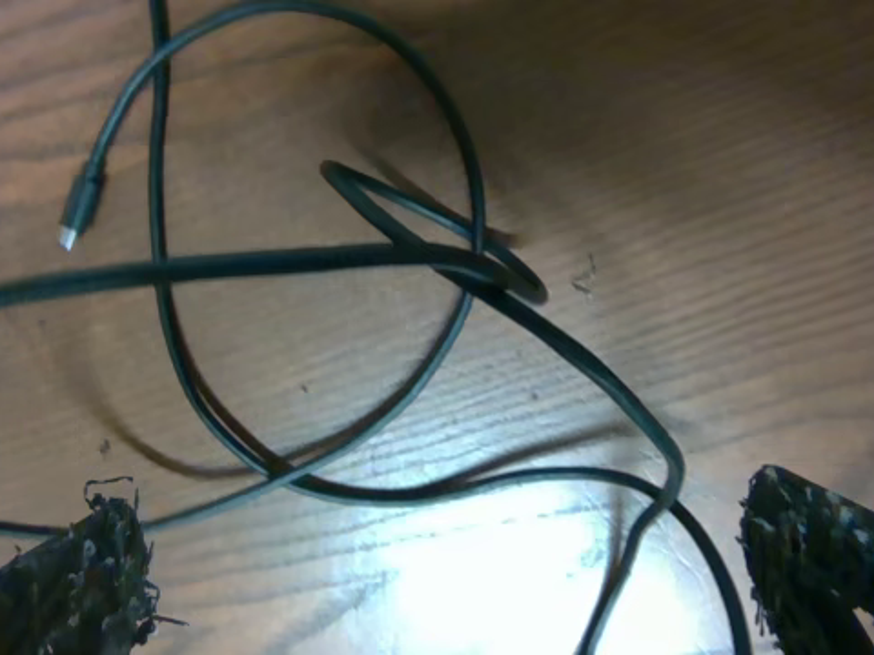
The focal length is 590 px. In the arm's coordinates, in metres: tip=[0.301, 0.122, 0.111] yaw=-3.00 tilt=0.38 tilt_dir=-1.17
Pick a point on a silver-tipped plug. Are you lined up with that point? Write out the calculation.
Silver-tipped plug: pixel (84, 199)
Spot straight below the gripper: (465, 400)
Offset right in the image ~ -0.142 m
Offset up in the image ~ 0.073 m
Image right, in the arm's axes = (cos(yaw), sin(yaw)) = (cos(-3.00), sin(-3.00)) = (-0.990, -0.141)
Image up, in the arm's axes = (-sin(yaw), cos(yaw)) = (0.141, -0.990)
Move = offset right * image right + offset up * image up = -0.142 * (-0.990, -0.141) + 0.073 * (0.141, -0.990) = (0.151, -0.052) m
Goal = tip + move = (0.301, 0.122) + (0.151, -0.052) = (0.452, 0.070) m
Distance to move = sqrt(0.151**2 + (-0.052)**2) = 0.160 m
Lined up (within 0.02 m)? 0.160 >= 0.02, so no
